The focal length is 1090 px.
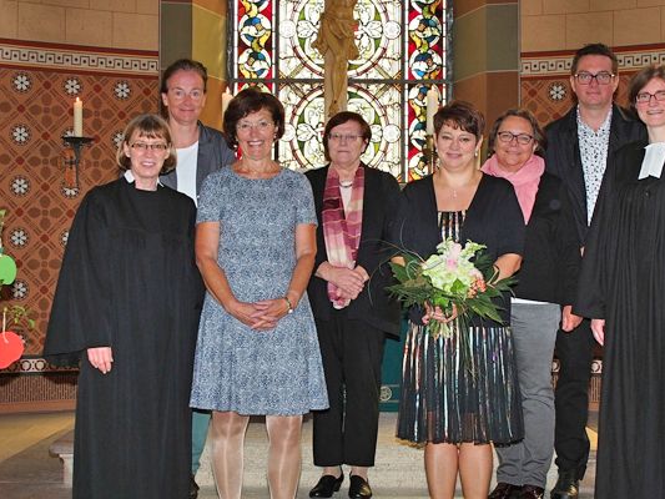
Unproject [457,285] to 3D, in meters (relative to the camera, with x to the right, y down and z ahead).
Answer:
(0.42, 0.12, 3.70)

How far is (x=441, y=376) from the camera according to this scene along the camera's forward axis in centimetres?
394

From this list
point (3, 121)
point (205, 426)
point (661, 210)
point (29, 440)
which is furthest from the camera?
point (3, 121)

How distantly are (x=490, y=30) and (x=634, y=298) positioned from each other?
5.47 m

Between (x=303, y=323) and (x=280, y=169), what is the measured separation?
0.62 m

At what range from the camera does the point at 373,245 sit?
473 cm

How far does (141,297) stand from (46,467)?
217 cm

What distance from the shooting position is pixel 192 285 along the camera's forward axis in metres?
3.98

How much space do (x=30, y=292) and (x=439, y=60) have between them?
4.04 metres

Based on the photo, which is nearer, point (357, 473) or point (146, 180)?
point (146, 180)

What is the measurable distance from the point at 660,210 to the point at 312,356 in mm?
1351

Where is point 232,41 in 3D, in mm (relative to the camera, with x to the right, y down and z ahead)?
(-867, -1803, 9446)

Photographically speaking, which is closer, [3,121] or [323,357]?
[323,357]

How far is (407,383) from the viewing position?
399 cm

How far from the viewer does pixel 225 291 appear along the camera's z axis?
392 centimetres

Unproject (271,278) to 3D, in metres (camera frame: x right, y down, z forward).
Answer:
(-0.23, 0.11, 4.02)

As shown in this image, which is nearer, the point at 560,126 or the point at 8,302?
the point at 560,126

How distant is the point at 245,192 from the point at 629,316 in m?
1.46

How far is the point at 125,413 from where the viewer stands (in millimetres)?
3786

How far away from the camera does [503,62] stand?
352 inches

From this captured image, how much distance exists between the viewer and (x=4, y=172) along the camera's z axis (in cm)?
820

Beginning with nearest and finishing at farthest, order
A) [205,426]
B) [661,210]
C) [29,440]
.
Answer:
[661,210] < [205,426] < [29,440]

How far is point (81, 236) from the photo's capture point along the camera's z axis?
3814 mm
